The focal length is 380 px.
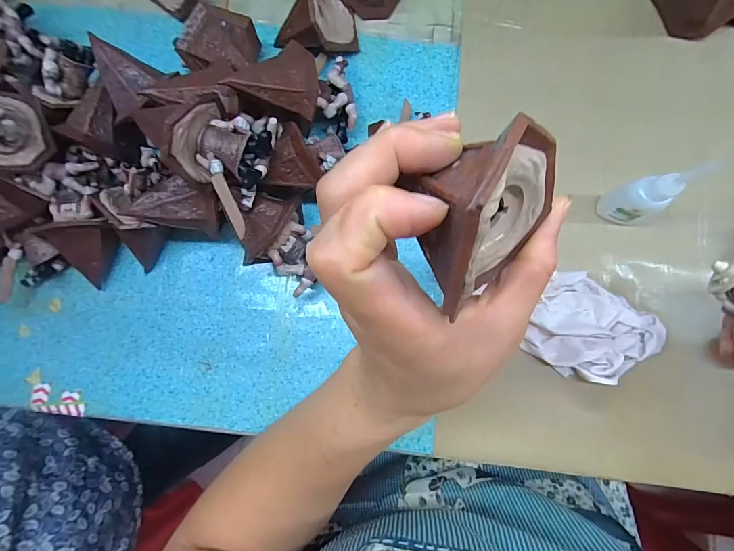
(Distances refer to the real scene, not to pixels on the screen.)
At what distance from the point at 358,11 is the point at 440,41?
0.081m

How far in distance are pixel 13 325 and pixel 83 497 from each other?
238 millimetres

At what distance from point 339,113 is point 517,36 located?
0.175 meters

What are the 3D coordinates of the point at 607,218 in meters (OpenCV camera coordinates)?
(0.194, -0.046, 0.307)

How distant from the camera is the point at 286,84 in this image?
279 mm

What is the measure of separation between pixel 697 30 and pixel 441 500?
44.5 centimetres

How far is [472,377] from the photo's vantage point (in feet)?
0.513

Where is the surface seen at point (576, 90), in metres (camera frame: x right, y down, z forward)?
(0.179, -0.158, 0.324)

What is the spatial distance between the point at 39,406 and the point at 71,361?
4.5cm

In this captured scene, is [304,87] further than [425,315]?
Yes

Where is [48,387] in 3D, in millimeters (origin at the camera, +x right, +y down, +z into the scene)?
(-285, 100, 340)

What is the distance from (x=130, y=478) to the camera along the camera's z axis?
20.24 inches

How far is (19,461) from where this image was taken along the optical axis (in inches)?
16.75

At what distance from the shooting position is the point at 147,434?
63.9 cm

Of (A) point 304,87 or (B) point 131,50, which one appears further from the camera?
(B) point 131,50

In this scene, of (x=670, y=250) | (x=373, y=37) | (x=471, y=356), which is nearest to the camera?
(x=471, y=356)

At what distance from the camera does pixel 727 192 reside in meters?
0.305

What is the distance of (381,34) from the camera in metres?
0.353

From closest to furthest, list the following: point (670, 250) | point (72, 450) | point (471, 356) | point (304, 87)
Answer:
point (471, 356) < point (304, 87) < point (670, 250) < point (72, 450)

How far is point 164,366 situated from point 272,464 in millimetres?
163

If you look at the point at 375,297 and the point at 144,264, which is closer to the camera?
the point at 375,297

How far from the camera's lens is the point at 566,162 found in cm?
32.3

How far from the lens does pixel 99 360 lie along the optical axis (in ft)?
1.118
